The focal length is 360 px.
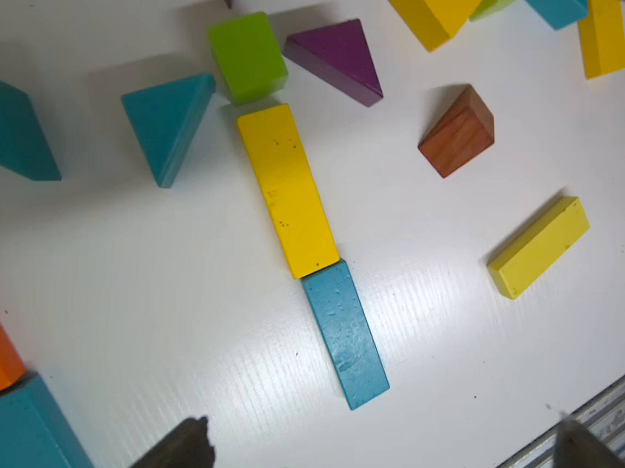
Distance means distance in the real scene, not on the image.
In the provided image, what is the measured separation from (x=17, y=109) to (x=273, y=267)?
13.2cm

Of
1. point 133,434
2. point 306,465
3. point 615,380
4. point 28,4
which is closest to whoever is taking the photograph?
point 28,4

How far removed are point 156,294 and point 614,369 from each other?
380 millimetres

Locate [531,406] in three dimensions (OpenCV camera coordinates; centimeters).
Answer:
(18.5, 13.7, 27.7)

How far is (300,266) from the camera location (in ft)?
0.712

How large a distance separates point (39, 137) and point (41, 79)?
27 mm

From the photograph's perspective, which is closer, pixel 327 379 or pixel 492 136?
pixel 492 136

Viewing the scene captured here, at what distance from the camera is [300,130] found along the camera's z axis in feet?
0.726

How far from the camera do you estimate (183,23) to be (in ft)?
0.675

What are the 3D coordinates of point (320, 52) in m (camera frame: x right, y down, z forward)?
(0.006, -0.089, 0.191)

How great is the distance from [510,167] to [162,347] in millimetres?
254

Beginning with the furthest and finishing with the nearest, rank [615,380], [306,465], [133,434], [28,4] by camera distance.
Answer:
1. [615,380]
2. [306,465]
3. [133,434]
4. [28,4]

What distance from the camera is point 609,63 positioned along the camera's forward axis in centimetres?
23.7

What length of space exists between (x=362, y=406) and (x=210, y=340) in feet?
0.361

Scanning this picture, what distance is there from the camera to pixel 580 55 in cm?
24.6

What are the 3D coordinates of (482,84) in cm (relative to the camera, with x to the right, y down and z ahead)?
(12.0, -9.9, 23.6)

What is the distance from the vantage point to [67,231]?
0.211 meters

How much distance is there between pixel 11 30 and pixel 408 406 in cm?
29.8

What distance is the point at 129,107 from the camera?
0.181 meters

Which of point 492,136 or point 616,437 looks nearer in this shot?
point 492,136

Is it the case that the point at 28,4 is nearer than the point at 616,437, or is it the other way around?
the point at 28,4

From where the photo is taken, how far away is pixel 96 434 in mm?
225

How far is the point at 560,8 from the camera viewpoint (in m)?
0.222
